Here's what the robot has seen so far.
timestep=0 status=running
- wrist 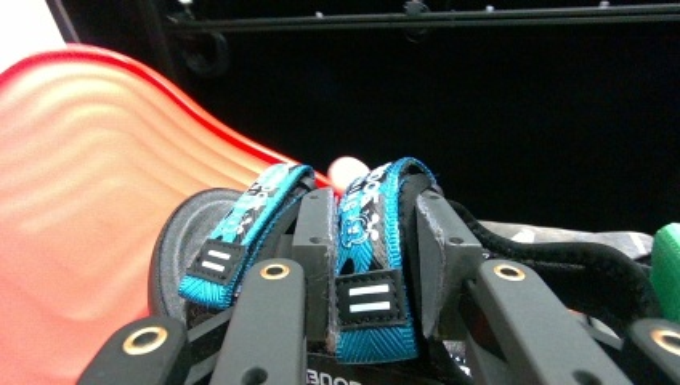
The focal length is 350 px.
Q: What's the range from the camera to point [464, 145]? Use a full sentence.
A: The estimated depth of point [464, 145] from the camera is 141.9 centimeters.
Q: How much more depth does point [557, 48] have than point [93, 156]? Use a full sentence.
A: Along the optical axis, point [557, 48] is offset behind point [93, 156] by 91.0 centimeters.
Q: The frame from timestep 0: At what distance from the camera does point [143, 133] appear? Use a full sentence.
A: The distance from the camera to point [143, 133] is 27.1 centimeters.
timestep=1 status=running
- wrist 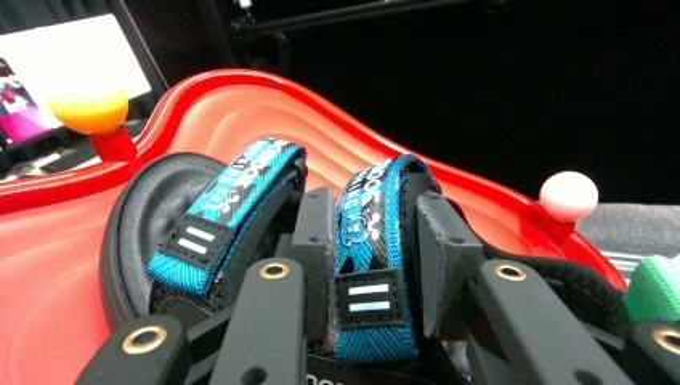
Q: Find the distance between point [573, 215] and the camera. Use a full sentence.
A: Looking through the camera, point [573, 215] is about 20.3 centimeters away.
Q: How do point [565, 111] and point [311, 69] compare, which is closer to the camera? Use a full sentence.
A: The nearer to the camera, of point [565, 111] and point [311, 69], is point [565, 111].
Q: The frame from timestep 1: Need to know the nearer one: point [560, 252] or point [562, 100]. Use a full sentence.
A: Comparing point [560, 252] and point [562, 100], the smaller distance from the camera belongs to point [560, 252].
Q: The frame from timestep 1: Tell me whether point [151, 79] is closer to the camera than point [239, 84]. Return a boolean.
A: false
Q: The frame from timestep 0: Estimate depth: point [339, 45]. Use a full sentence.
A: Along the camera's viewing axis, point [339, 45] is 135.0 centimeters out.
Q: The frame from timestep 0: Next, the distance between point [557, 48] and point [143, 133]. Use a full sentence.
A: distance from point [557, 48] to point [143, 133] is roughly 132.4 centimeters
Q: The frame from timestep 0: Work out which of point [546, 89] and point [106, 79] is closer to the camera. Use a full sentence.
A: Between point [546, 89] and point [106, 79], the lens is nearest to point [106, 79].
